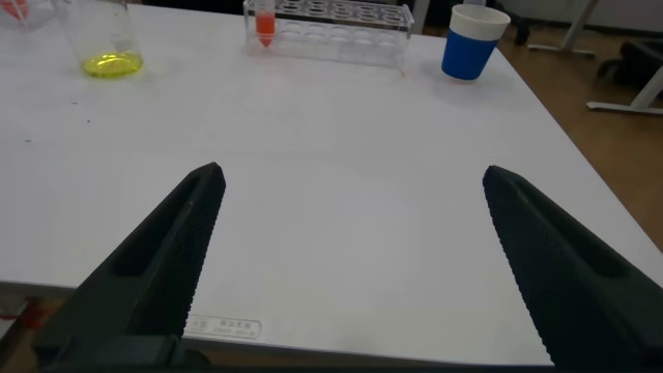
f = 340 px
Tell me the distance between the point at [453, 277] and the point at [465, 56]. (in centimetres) 34.4 centimetres
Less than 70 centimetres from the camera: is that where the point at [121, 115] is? yes
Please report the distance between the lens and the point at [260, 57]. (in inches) 20.0 inches
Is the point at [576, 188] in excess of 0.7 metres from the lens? no
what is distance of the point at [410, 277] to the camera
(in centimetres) 25.9 centimetres
